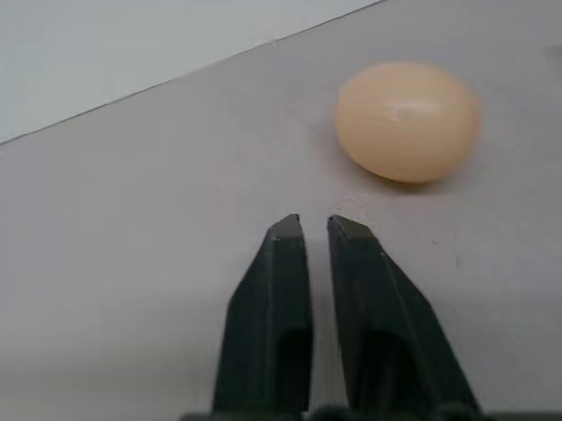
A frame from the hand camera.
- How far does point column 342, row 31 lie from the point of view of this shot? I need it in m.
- 0.182 meters
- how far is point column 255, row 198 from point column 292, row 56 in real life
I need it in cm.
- 8.6 centimeters
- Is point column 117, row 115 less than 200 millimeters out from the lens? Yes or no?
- yes
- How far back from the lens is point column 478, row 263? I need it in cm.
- 10.6 centimeters
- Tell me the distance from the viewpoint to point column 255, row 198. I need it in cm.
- 12.2 centimeters
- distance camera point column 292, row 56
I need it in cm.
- 17.1 centimeters
